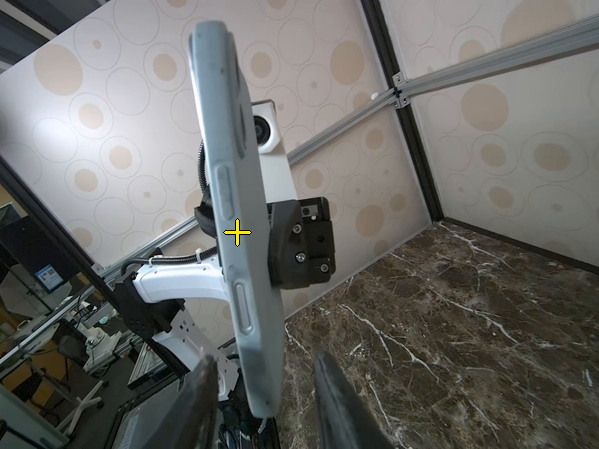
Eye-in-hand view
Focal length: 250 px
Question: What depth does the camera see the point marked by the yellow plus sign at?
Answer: Estimated at 3.6 inches.

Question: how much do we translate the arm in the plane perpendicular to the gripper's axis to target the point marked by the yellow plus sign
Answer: 0.4 inches to the left and 1.7 inches up should do it.

